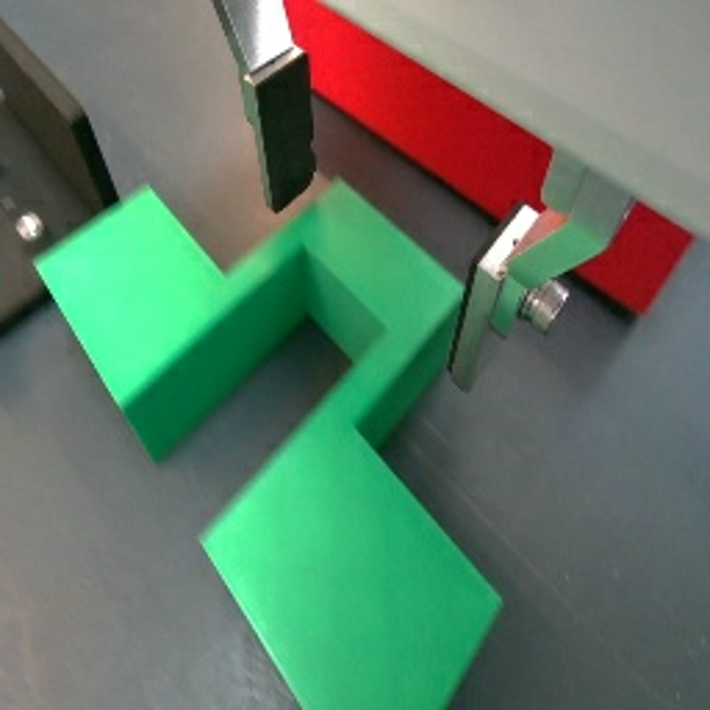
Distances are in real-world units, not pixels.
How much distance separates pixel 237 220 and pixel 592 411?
0.162 meters

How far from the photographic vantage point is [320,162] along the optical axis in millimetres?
222

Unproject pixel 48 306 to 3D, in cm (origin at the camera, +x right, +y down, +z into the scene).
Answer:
(-12.5, -1.5, 17.9)

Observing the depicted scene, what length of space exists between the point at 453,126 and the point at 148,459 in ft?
0.534

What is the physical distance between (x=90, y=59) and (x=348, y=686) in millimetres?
302

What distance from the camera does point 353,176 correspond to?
21.7cm

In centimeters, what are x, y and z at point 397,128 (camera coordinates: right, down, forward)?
(2.5, -8.5, 21.6)

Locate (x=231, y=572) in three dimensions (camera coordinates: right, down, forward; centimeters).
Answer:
(-2.8, 4.0, 10.5)

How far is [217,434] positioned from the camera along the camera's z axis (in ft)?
0.505

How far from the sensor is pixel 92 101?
0.245 meters

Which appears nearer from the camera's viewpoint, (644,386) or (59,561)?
(59,561)

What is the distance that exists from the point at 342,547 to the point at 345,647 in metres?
0.017

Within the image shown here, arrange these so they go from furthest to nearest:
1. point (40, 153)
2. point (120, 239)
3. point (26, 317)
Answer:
1. point (40, 153)
2. point (26, 317)
3. point (120, 239)

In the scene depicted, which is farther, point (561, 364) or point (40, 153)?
point (40, 153)

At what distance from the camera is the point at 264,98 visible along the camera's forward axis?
151 mm

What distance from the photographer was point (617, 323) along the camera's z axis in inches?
7.03

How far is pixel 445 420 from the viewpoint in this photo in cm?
15.8

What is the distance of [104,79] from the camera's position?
0.839 feet

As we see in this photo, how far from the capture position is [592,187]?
0.277ft

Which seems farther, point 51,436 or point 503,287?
point 51,436

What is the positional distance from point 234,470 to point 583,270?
0.500 ft

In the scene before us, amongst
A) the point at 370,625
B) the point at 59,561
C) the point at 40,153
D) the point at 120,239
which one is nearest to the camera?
the point at 370,625

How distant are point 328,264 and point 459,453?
67 millimetres
